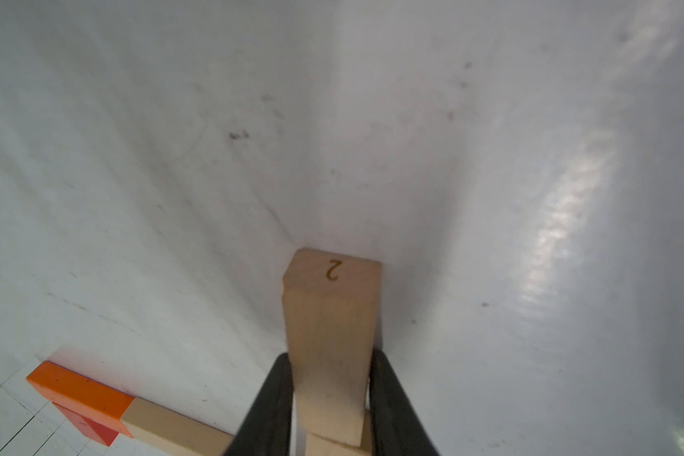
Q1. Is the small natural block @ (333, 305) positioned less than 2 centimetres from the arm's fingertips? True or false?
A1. false

